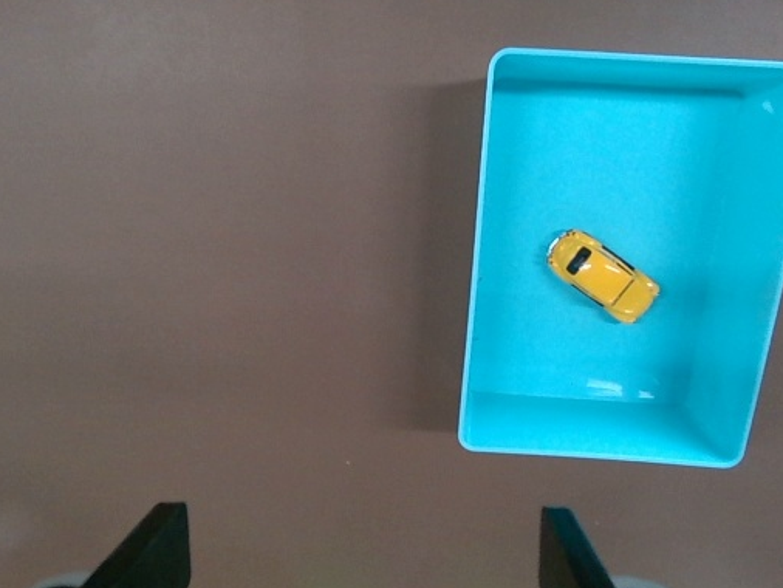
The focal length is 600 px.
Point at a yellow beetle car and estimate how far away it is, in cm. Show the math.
Location: (579, 257)
Opposite edges: (554, 240), (647, 309)
Apparent size = sqrt((647 - 554)^2 + (309 - 240)^2) = 116 px
Real size: about 10.4 cm
Distance from the camera = focal length * real size / apparent size = 600 * 10.4 / 116 = 53.8 cm
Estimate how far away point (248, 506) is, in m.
0.650
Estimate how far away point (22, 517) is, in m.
0.669
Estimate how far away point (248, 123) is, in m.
0.541
